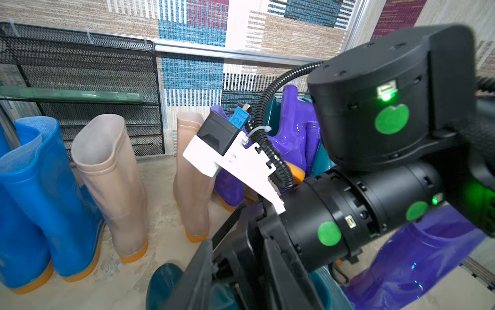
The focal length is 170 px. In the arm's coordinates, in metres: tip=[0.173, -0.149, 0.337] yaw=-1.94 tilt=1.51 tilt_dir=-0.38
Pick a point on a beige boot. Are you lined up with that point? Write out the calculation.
Beige boot: at (121, 182)
Where the gripper would land, going straight down: (239, 248)
Gap right in the picture ≈ -0.170 m
Gap up in the picture ≈ 0.155 m
Picture right, in the arm's axes = (cos(yaw), sin(yaw)) = (cos(-1.94), sin(-1.94)) = (-0.361, -0.933)
Picture up, in the arm's axes = (-sin(yaw), cos(yaw)) = (0.933, -0.361)
Move = gap right * picture right + gap up * picture up = -0.170 * (-0.361, -0.933) + 0.155 * (0.933, -0.361) = (0.206, 0.103) m
Goal = tip + move = (0.173, -0.149) + (0.206, 0.103) = (0.379, -0.046) m
Distance to move = sqrt(0.206^2 + 0.103^2) = 0.230 m
Lined up (within 0.02 m)? 0.230 >= 0.02, so no
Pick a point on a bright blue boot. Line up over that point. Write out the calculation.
Bright blue boot: at (36, 177)
Where the gripper would land, going straight down: (239, 248)
Gap right in the picture ≈ -0.245 m
Gap up in the picture ≈ 0.116 m
Picture right, in the arm's axes = (cos(yaw), sin(yaw)) = (cos(-1.94), sin(-1.94)) = (-0.361, -0.933)
Picture up, in the arm's axes = (-sin(yaw), cos(yaw)) = (0.933, -0.361)
Move = gap right * picture right + gap up * picture up = -0.245 * (-0.361, -0.933) + 0.116 * (0.933, -0.361) = (0.197, 0.187) m
Goal = tip + move = (0.173, -0.149) + (0.197, 0.187) = (0.370, 0.038) m
Distance to move = sqrt(0.197^2 + 0.187^2) = 0.272 m
Lined up to begin with (within 0.02 m)? 0.272 >= 0.02, so no
